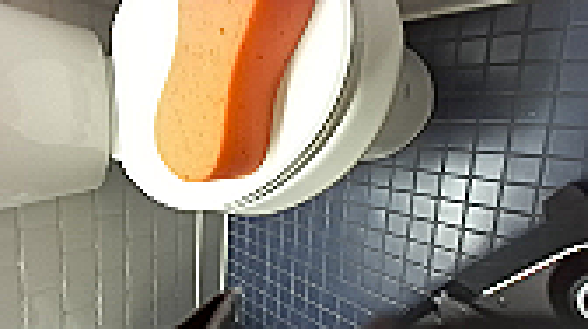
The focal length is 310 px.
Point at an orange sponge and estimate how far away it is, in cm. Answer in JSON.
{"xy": [239, 33], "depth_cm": 24.3}
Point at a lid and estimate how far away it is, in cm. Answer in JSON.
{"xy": [145, 22], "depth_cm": 46.9}
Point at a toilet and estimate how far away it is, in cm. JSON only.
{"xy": [82, 96], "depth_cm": 59.3}
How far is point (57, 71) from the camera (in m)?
0.562
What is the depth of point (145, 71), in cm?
47.9
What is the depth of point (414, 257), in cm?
65.9
